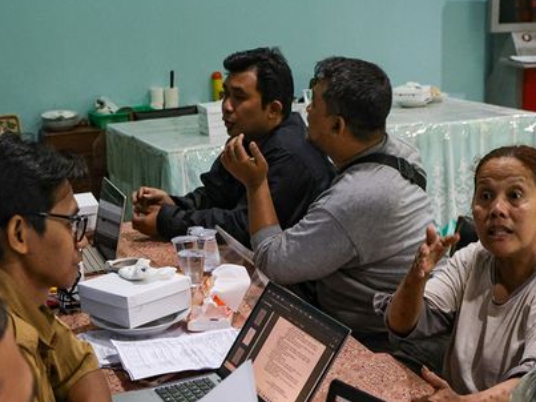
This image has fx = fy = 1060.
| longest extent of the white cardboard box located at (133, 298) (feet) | 0.7 |
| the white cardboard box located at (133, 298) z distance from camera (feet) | 6.2 |
